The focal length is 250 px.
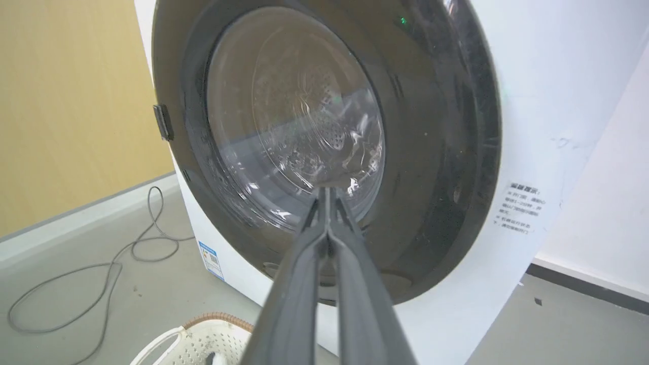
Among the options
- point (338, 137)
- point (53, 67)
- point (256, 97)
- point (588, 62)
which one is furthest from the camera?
point (53, 67)

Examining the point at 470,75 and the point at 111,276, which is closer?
the point at 470,75

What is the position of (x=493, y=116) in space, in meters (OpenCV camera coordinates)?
(0.118, -0.045, 0.170)

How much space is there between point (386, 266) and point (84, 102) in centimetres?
104.3

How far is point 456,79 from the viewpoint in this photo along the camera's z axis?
0.581 ft

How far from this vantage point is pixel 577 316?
61.5 cm

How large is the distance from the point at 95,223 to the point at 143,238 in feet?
0.780

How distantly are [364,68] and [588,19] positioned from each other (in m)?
0.161

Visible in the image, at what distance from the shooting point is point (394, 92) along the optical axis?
0.721 ft

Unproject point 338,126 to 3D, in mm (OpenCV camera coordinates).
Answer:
(20, -72, 331)

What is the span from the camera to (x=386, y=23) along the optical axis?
0.194m

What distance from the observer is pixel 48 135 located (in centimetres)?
72.8

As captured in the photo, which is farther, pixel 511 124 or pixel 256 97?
pixel 256 97

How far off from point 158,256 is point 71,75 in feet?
2.052

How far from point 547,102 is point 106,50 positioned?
1123 millimetres

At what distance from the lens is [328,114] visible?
332 millimetres

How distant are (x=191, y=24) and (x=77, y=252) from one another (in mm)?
905

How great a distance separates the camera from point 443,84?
0.185 metres

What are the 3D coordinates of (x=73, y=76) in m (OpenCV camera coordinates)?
(-0.777, -0.324, 0.732)

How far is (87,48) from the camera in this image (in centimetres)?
73.5

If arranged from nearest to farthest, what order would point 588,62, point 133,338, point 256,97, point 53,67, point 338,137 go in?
point 588,62 < point 338,137 < point 256,97 < point 133,338 < point 53,67

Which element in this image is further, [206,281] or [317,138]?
[206,281]

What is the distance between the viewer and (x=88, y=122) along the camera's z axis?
803 mm
